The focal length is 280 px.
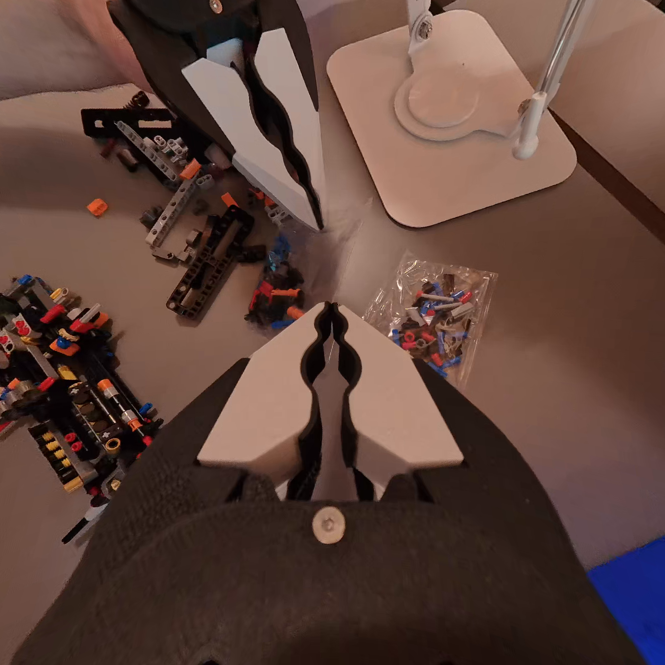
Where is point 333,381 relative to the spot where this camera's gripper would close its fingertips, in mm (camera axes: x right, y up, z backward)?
(0, -52, -60)

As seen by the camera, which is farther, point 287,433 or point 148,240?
point 148,240

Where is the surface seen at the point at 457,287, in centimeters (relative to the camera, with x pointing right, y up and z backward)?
(9.9, 3.6, -22.1)

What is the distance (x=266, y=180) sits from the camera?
165 millimetres

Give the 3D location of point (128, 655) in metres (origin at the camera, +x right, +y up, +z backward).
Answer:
(-0.027, -0.042, -0.036)

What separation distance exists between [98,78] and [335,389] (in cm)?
30.1

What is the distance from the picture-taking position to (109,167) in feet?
0.929

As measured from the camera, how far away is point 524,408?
196mm

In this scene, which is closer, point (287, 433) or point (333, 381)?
point (287, 433)

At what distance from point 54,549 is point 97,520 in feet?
0.111

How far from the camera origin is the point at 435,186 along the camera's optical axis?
0.796ft

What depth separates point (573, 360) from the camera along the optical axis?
0.201 m

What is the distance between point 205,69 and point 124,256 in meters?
0.182

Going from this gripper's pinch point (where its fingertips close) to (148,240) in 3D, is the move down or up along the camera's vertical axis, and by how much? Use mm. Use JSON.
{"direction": "up", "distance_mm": 67}

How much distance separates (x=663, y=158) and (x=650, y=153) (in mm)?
10

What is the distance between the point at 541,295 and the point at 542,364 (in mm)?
54

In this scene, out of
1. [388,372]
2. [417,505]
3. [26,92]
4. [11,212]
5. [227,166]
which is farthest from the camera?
[11,212]

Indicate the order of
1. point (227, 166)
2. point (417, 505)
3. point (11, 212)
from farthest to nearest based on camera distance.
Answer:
point (11, 212)
point (227, 166)
point (417, 505)

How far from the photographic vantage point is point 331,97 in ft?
0.923

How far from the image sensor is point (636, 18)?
0.893 feet

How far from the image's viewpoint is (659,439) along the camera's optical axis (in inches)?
7.27

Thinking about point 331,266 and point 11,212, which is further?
point 11,212

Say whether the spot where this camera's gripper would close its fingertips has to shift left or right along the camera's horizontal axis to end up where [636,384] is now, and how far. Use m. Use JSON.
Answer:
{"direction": "right", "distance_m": 0.211}

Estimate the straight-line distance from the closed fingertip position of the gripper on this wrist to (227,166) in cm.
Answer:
11.9

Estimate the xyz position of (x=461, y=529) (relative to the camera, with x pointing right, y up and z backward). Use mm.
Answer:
(23, -35, -49)

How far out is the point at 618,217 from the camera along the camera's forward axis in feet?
0.737

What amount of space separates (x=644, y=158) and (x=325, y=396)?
0.333m
